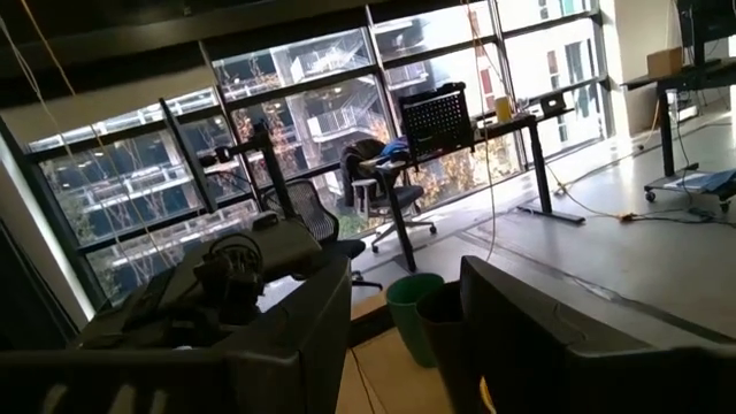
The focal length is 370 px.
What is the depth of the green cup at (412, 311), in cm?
48.7
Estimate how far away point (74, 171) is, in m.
3.296
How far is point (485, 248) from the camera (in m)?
3.214
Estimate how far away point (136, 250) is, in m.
3.571
